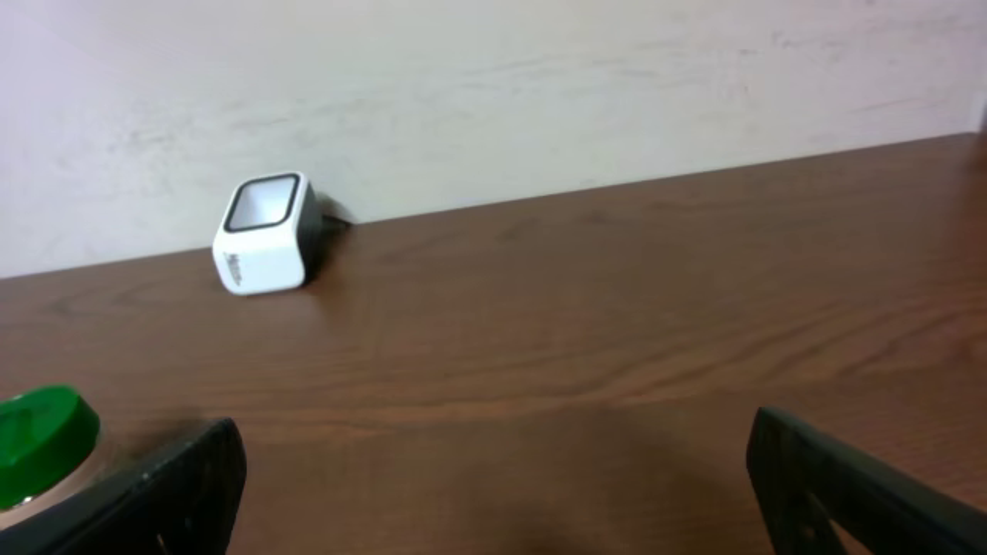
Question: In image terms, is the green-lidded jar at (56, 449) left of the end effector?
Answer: yes

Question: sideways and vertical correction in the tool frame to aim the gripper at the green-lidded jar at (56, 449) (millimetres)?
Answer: Move the gripper 214 millimetres left and 108 millimetres down.

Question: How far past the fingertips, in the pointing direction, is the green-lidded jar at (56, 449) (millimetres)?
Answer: I'd say 113 millimetres.

